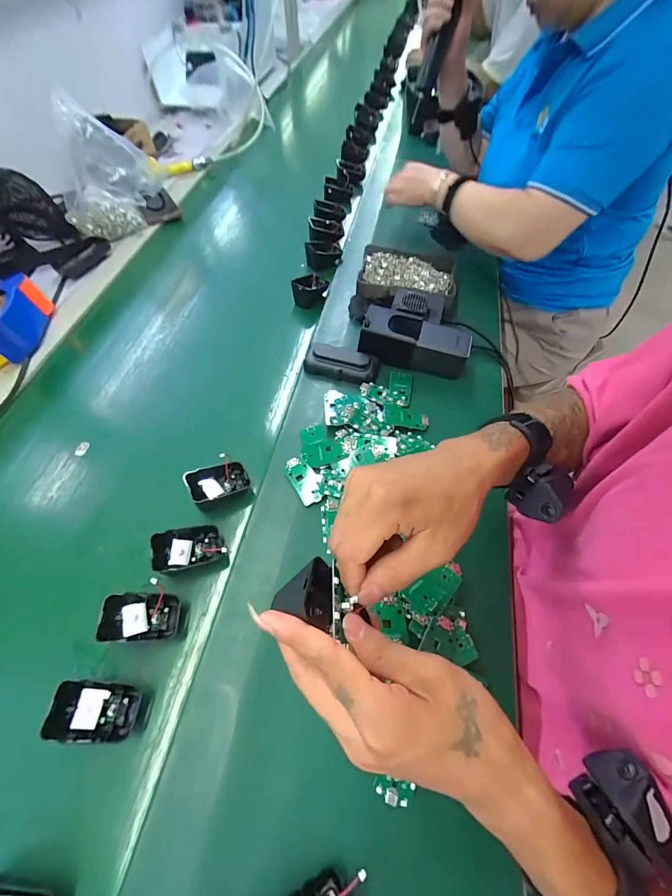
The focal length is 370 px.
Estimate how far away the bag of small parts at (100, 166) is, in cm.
71.0
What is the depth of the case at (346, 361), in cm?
54.5
